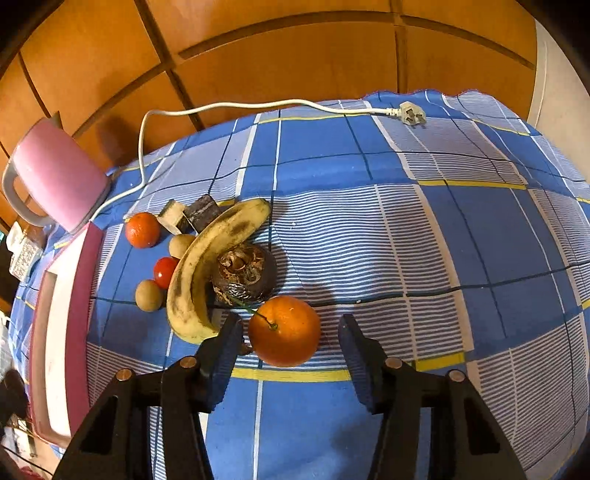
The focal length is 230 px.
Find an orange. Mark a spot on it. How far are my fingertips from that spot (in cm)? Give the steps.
Where the fingertips would meet: at (292, 320), depth ≈ 12.9 cm
Orange: at (284, 331), depth ≈ 10.8 cm
Ahead = object depth - fingertip depth = 10.8 - 12.9 = -2.1 cm
Right of the fingertips ≈ -0.4 cm
Down from the fingertips ≈ 0.0 cm
Straight-line distance = √(ahead² + right² + down²) = √((-2.1)² + (-0.4)² + 0.0²) = 2.1 cm
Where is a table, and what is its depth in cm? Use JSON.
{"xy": [406, 240], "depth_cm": 15.3}
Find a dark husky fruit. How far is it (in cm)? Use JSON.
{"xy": [243, 275], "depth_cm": 14.3}
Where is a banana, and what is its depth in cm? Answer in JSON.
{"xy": [207, 270], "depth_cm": 15.8}
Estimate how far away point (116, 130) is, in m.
0.324
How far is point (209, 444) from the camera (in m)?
0.102
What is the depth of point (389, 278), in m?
0.141
